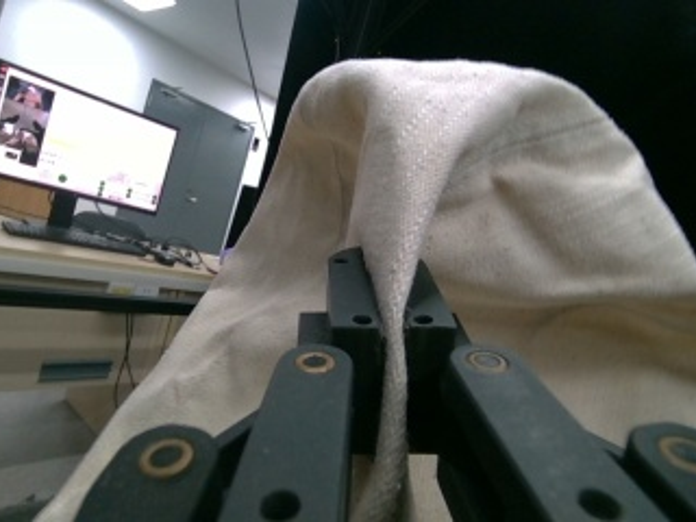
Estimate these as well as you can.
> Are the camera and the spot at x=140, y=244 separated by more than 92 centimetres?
Yes.
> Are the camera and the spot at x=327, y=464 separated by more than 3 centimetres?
Yes.
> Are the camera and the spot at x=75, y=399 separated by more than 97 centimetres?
Yes.
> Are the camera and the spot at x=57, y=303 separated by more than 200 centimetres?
No.
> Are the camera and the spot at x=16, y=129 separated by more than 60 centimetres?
Yes.
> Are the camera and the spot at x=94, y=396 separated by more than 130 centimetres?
Yes.
